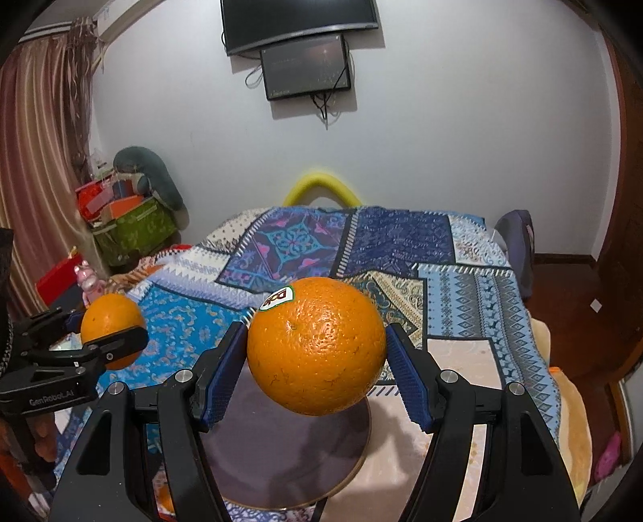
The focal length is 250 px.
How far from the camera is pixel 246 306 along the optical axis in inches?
15.22

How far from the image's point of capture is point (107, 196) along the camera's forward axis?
1.069 metres

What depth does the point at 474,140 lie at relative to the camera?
91.1cm

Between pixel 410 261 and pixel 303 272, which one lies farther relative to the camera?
pixel 303 272

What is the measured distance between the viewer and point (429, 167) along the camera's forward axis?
1.054 meters

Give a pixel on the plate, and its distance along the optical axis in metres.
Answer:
(289, 462), 0.172 metres

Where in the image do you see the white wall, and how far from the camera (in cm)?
(442, 141), 96.4 cm

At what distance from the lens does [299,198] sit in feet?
4.153

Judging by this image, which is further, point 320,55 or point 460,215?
point 320,55

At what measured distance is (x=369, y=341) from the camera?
96 mm

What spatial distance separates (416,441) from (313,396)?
0.572 feet

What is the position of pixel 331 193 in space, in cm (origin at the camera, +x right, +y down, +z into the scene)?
(8.9, -36.8, 122.4)

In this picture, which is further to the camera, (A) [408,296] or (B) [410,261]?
(B) [410,261]

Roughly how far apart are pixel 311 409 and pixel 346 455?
0.436 ft

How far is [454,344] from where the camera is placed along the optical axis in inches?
10.71

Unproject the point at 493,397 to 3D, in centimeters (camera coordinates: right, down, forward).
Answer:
(6.0, 4.4, 5.8)

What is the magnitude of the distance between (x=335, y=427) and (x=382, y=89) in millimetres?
1219

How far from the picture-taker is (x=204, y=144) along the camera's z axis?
1.190 metres

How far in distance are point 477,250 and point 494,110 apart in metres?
1.028
